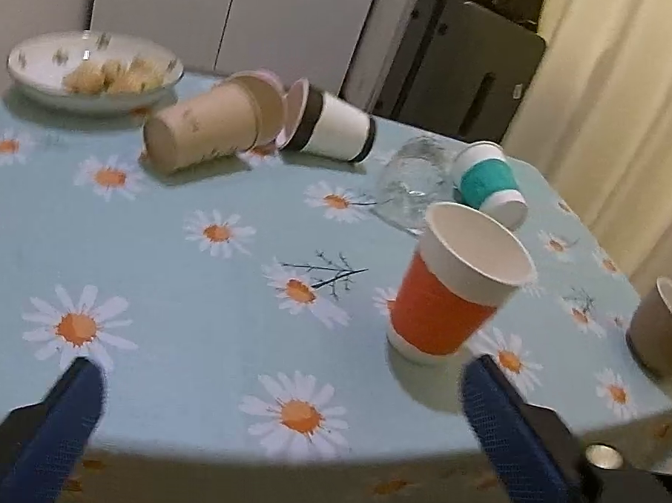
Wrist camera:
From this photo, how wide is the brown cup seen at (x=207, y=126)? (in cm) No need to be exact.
6 cm.
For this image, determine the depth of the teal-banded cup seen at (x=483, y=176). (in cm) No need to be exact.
47 cm.
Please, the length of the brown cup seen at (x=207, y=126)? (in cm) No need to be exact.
10 cm.
